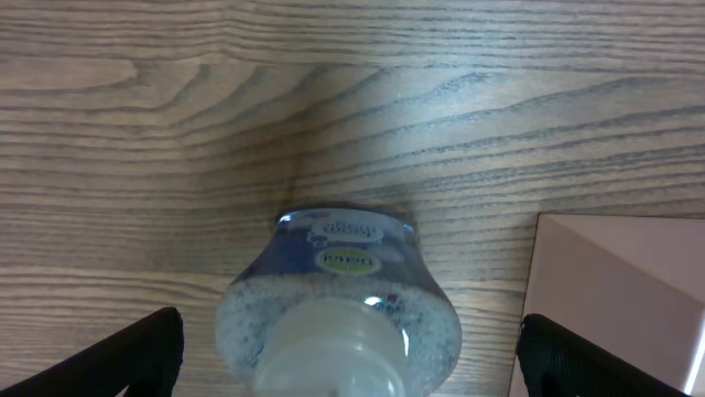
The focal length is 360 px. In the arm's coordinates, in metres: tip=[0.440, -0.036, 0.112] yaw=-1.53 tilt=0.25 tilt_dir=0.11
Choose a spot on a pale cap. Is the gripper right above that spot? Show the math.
Pale cap: pixel (335, 320)
Going straight down, the gripper lands at: (350, 326)
Offset right in the picture ~ -0.004 m
Offset up in the picture ~ 0.001 m
Picture right, in the arm's axes = (cos(yaw), sin(yaw)) = (cos(-1.53), sin(-1.53)) = (0.041, -0.999)
Picture up, in the arm's axes = (-sin(yaw), cos(yaw)) = (0.999, 0.041)
Move = offset right * picture right + offset up * picture up = -0.004 * (0.041, -0.999) + 0.001 * (0.999, 0.041) = (0.001, 0.004) m
Goal = tip + move = (0.440, -0.036) + (0.001, 0.004) = (0.441, -0.032) m
Length of the move = sqrt(0.001**2 + 0.004**2) = 0.004 m
Lined up (within 0.02 m)? 0.004 < 0.02, so yes
